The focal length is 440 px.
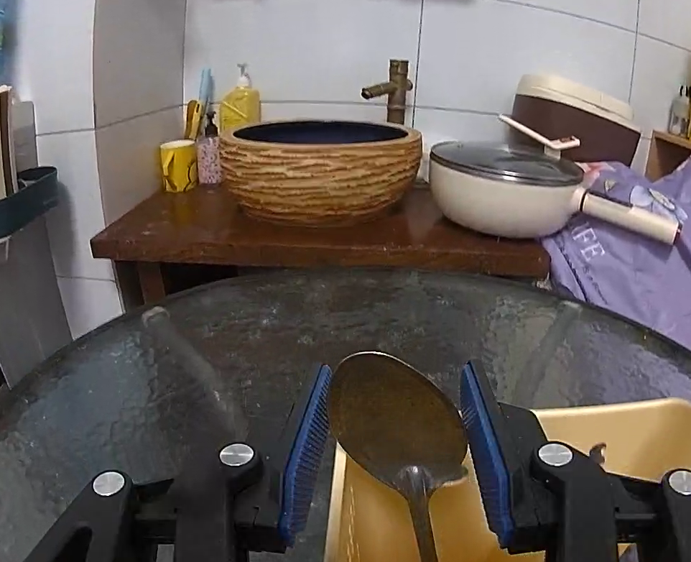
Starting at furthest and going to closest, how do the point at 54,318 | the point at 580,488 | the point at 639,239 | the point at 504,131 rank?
the point at 504,131 → the point at 54,318 → the point at 639,239 → the point at 580,488

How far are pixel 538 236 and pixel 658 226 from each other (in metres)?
0.209

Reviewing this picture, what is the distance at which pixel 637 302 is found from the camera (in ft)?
1.967

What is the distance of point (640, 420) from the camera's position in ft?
0.465

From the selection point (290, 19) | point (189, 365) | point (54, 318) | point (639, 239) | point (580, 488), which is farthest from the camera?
point (290, 19)

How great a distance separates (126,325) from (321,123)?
66.0 cm

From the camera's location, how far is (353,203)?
706 mm

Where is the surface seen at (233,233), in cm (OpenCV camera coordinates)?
(-18.6, -7.6, 71.1)

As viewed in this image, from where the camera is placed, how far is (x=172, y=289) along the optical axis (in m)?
0.770

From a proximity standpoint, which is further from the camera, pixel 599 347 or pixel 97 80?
pixel 97 80

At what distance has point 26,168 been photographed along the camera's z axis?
2.174ft

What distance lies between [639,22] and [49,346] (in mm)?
1647

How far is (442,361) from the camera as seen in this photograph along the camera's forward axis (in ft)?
1.400

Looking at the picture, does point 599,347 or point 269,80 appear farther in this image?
point 269,80

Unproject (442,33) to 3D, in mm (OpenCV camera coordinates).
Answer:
(220, -592, 918)

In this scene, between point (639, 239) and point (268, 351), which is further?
point (639, 239)

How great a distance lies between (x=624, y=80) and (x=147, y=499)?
50.56 inches

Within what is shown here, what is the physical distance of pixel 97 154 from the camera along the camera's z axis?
27.25 inches

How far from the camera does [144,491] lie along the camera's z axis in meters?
0.074

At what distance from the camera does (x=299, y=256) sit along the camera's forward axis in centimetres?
67.6

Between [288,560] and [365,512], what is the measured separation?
137 millimetres

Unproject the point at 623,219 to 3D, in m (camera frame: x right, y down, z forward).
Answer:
(0.443, -0.096, 0.602)

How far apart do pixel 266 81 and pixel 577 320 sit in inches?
34.76
